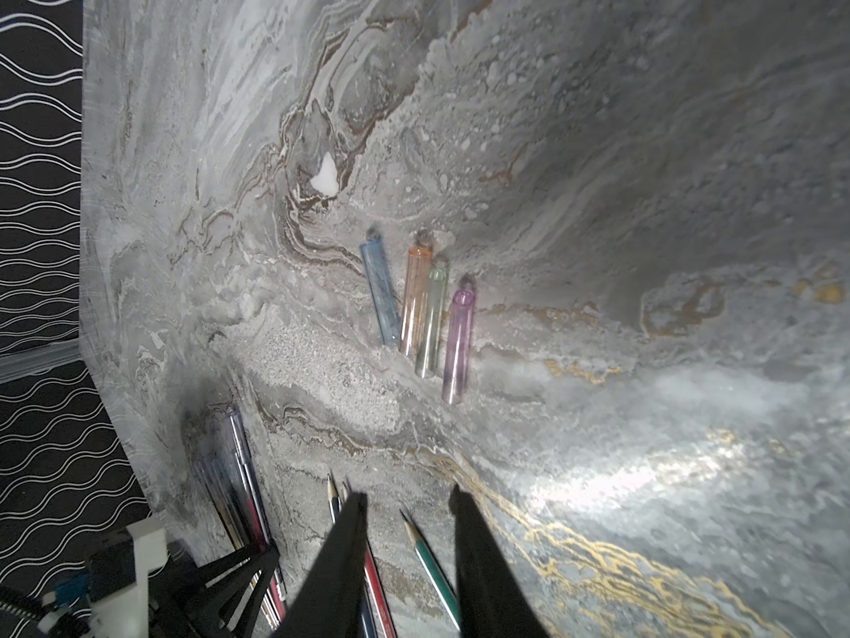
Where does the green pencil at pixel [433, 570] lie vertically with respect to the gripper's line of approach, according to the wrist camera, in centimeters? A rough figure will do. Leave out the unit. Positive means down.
13
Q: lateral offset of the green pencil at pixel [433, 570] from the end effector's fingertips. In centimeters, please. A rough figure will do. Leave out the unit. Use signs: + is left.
-1
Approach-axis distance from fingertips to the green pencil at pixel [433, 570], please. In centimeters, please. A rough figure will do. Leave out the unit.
6
